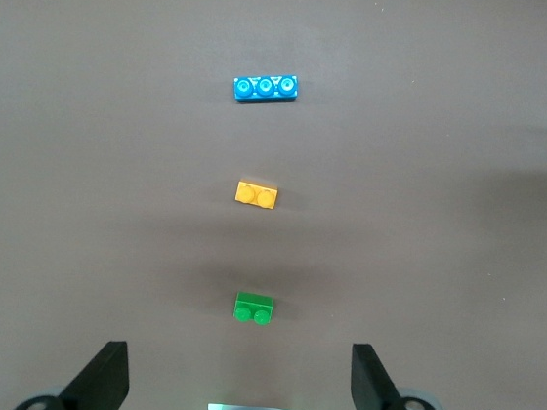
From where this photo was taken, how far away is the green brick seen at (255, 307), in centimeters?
63.1 centimeters
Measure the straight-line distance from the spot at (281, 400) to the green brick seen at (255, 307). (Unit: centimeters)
22.5 centimeters
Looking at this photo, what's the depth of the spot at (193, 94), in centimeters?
60.1 centimeters
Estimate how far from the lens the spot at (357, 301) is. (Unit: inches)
26.6 inches
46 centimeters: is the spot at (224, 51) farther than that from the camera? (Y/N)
Y
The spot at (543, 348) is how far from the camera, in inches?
27.5 inches
